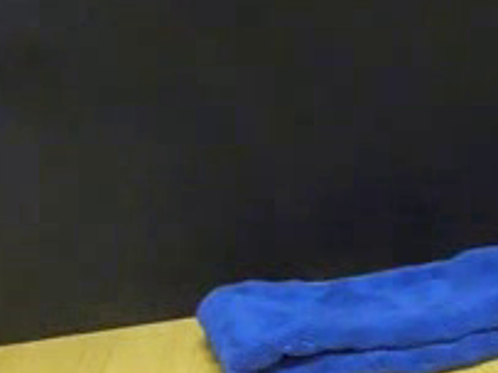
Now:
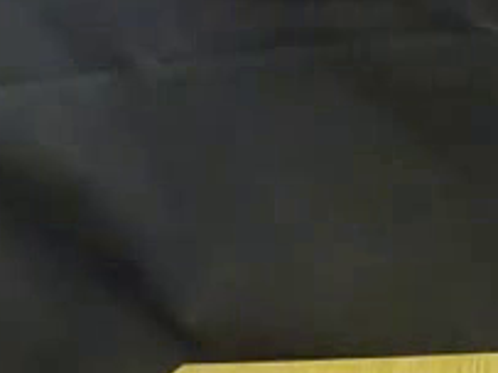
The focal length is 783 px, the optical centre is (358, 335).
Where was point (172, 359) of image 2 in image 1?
out of view
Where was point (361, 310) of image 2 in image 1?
out of view
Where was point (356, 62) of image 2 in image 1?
out of view
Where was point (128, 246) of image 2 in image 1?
out of view
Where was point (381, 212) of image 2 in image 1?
out of view
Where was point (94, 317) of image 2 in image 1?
out of view
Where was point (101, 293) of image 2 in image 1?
out of view
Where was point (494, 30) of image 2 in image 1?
out of view
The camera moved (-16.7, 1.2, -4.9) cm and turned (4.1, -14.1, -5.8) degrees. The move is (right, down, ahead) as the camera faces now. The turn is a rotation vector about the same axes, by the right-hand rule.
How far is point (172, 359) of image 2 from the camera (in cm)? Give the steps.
Match in image 1: out of view, so can't triangulate
Depth by eye ≈ 77.5 cm
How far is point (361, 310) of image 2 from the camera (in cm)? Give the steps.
Match in image 1: out of view, so can't triangulate
Depth by eye ≈ 73.2 cm
